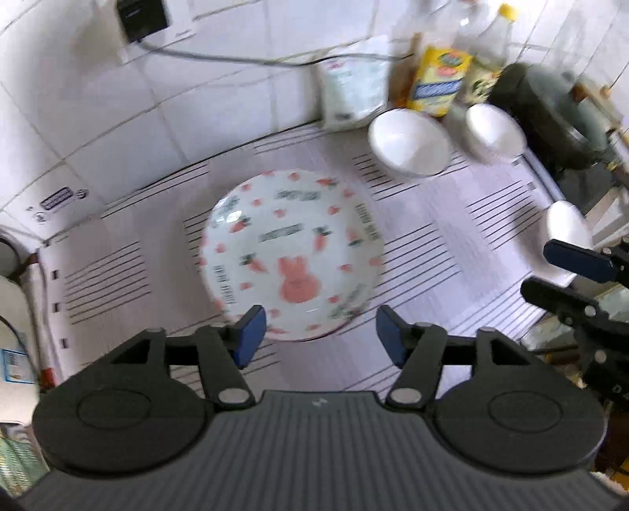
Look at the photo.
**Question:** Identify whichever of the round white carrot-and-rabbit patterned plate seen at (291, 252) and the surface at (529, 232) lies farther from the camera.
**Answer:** surface at (529, 232)

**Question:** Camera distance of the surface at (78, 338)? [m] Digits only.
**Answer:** 0.307

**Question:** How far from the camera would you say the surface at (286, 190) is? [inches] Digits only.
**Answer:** 14.3

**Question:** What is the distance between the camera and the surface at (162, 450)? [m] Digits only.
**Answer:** 0.039

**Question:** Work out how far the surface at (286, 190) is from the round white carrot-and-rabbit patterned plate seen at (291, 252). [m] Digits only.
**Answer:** 0.079

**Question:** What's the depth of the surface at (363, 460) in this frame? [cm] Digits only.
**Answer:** 4.2

